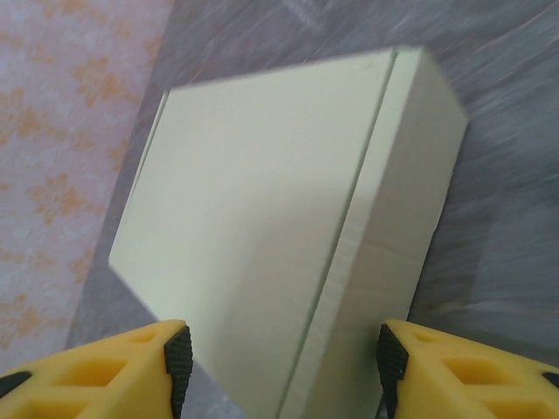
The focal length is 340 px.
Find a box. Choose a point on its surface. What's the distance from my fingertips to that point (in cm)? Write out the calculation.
Where the fingertips would meet: at (284, 335), depth ≈ 9.3 cm
Box: at (280, 218), depth ≈ 9.4 cm
Ahead = object depth − fingertip depth = 9.4 − 9.3 = 0.1 cm
Right of the fingertips ≈ -0.1 cm
Down from the fingertips ≈ -3.2 cm
Straight-line distance = √(ahead² + right² + down²) = √(0.1² + (-0.1)² + (-3.2)²) = 3.2 cm
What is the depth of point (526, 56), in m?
0.101
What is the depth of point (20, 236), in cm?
35.7
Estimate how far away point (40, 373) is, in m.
0.063
